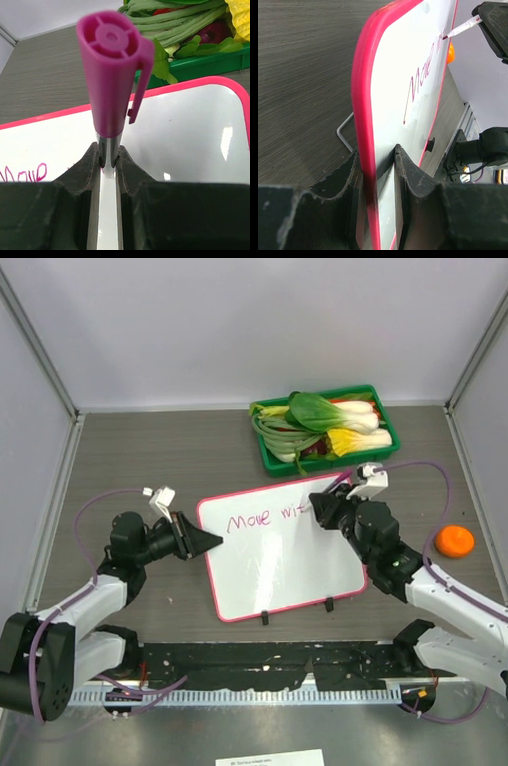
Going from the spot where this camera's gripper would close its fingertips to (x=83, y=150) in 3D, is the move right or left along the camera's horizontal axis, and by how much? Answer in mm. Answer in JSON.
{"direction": "left", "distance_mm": 28}

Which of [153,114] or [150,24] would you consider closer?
[153,114]

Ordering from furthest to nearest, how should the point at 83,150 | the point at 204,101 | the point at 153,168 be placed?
the point at 83,150, the point at 153,168, the point at 204,101

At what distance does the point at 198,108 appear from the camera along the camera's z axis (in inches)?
5.94

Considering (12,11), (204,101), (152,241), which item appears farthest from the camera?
(12,11)

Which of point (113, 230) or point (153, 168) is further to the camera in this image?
point (113, 230)

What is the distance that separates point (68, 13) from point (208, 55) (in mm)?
516

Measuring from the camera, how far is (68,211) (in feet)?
0.154

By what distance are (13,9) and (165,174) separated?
2.544 ft

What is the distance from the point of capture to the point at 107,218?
0.197 metres

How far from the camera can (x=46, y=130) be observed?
8.13 inches

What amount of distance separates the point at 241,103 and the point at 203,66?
0.196 meters

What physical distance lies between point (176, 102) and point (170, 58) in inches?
7.88

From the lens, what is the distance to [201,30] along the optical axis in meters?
0.313

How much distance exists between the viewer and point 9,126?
225mm

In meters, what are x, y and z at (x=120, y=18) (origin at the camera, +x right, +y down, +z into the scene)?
(-0.001, -0.022, 0.042)

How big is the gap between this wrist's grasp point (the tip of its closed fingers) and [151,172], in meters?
0.048

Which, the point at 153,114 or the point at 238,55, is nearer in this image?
the point at 153,114

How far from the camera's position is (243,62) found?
309 mm

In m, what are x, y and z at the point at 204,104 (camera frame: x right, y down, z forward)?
(0.056, -0.014, 0.149)

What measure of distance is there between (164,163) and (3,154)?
19.3 cm

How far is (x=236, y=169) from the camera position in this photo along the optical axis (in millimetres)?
150

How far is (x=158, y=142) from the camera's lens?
167 millimetres

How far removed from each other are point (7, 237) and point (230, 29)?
381mm

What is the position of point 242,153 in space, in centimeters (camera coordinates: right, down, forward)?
(8.2, 2.0, 14.6)

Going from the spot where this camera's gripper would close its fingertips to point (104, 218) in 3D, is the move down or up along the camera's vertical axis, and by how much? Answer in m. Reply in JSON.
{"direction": "down", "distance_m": 0.073}

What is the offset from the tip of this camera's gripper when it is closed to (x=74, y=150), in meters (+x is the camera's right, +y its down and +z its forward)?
(-0.038, 0.008, 0.050)
